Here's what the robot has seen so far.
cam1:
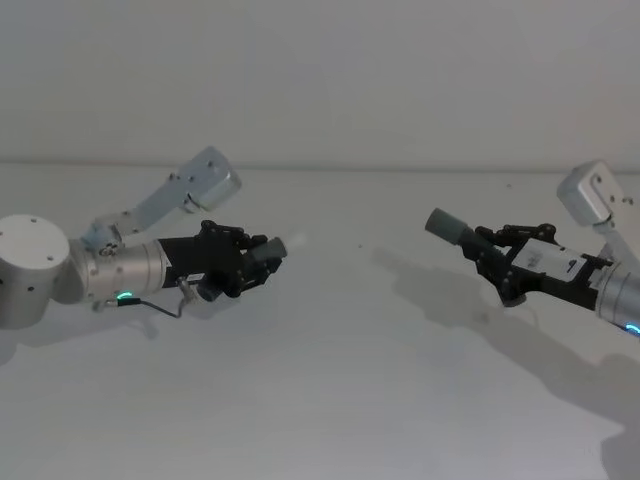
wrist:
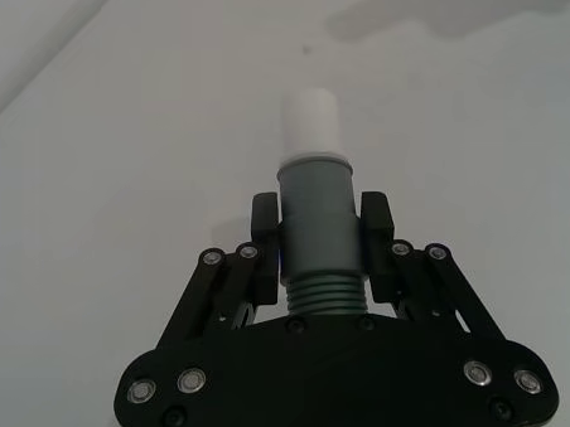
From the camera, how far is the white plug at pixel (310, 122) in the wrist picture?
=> The range from the camera to the white plug at pixel (310, 122) in the wrist picture is 17.4 centimetres.
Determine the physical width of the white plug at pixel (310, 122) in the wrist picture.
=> From the image, the width of the white plug at pixel (310, 122) in the wrist picture is estimated at 2.1 centimetres.
